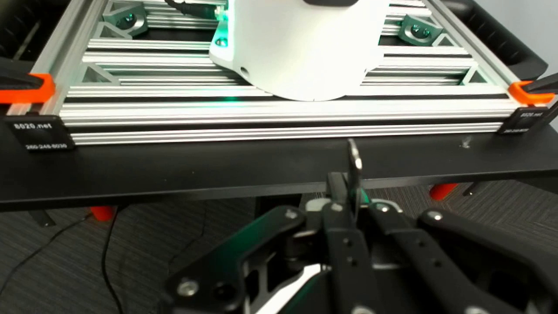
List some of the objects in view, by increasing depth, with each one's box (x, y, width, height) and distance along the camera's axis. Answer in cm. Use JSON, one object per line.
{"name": "orange black clamp", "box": [0, 68, 55, 36], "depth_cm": 25.5}
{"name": "orange black clamp", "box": [509, 73, 49, 32], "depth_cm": 33.7}

